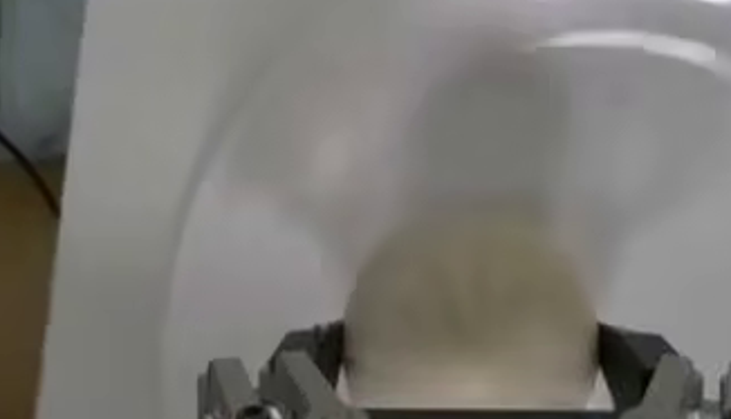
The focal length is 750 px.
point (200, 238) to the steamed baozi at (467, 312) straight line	10.1 cm
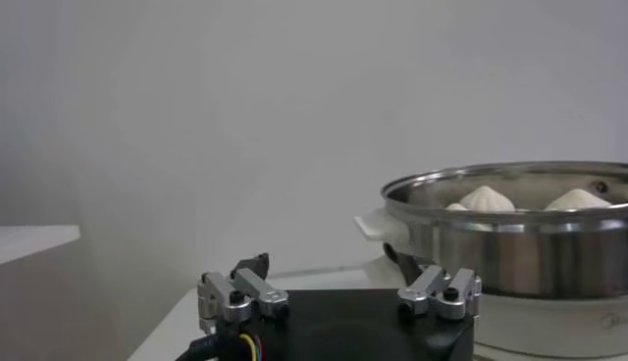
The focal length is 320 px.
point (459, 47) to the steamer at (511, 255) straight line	52.5 cm
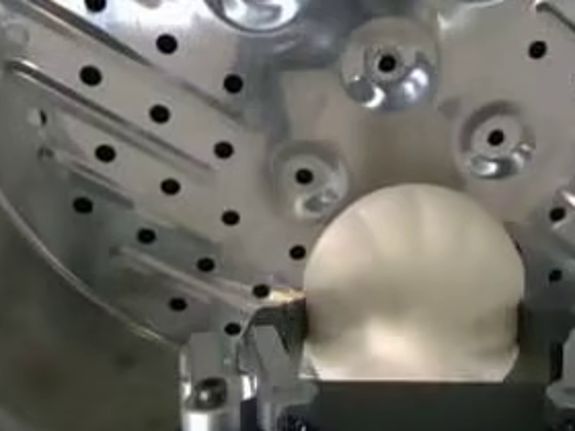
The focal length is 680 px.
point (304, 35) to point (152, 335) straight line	13.1 cm
